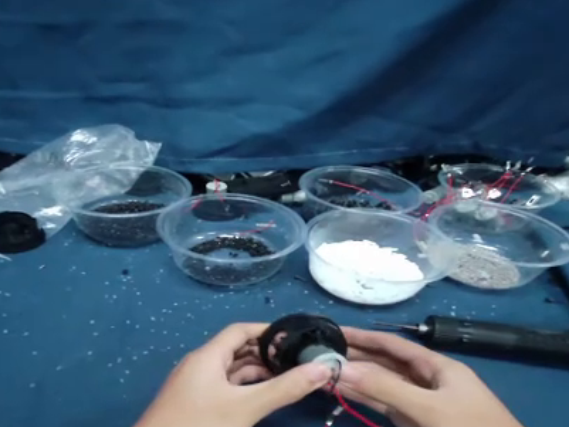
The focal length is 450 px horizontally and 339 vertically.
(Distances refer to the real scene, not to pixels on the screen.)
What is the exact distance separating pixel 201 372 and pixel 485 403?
0.501 ft

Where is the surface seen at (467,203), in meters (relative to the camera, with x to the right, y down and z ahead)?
(0.215, -0.012, 0.561)

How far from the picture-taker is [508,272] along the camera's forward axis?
1.583 ft

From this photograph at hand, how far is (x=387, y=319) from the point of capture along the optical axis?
392mm

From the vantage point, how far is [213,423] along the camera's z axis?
20.3 cm

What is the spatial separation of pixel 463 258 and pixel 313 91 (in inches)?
11.31

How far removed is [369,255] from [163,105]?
329 millimetres

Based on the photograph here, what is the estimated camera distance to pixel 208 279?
1.372ft

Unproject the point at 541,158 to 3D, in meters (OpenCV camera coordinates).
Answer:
(0.339, -0.092, 0.650)

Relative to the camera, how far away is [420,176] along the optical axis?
0.710 m

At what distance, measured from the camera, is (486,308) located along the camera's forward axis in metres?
0.431

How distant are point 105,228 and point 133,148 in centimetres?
15.5

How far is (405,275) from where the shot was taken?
437mm

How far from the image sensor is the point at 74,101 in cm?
55.5

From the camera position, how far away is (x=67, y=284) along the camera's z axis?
391 mm

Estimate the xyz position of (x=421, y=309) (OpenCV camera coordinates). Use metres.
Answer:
(0.127, 0.120, 0.416)
